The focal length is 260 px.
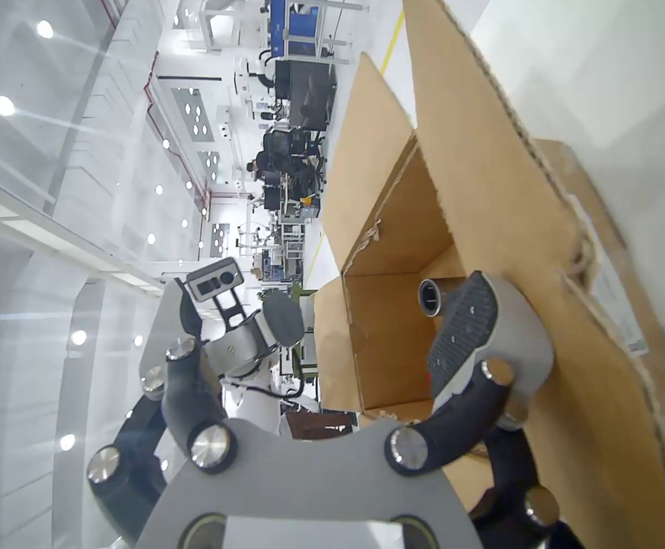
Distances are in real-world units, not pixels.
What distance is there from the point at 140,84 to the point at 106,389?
5.612m

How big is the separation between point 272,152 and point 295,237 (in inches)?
85.83

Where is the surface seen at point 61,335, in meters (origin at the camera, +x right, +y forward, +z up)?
(-4.330, 3.799, -0.982)

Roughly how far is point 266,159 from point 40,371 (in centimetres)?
485.7

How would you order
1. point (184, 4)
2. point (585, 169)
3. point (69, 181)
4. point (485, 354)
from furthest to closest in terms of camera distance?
point (184, 4)
point (69, 181)
point (585, 169)
point (485, 354)

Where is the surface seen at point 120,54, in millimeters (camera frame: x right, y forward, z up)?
(-3642, 3895, 3774)

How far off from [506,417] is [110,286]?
647.2 cm

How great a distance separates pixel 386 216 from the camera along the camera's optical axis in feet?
1.011

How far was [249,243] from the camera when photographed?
22.011 ft

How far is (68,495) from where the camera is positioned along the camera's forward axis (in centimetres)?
333.8

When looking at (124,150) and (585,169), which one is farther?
(124,150)

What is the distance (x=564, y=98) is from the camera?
23.6 centimetres

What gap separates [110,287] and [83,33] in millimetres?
4258

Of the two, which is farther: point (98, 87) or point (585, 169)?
point (98, 87)

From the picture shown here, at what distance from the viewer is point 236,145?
608.5 centimetres

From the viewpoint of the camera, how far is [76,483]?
3503mm

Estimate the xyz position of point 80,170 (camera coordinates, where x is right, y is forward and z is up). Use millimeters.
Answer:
(-3929, 3660, 1614)

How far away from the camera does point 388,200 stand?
278 millimetres

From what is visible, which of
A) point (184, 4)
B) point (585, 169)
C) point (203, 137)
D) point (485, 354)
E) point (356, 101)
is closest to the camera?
point (485, 354)

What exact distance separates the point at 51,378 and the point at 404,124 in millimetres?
5695

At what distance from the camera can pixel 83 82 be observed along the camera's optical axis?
11.417ft

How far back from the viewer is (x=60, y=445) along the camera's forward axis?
3.442m

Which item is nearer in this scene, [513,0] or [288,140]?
[513,0]
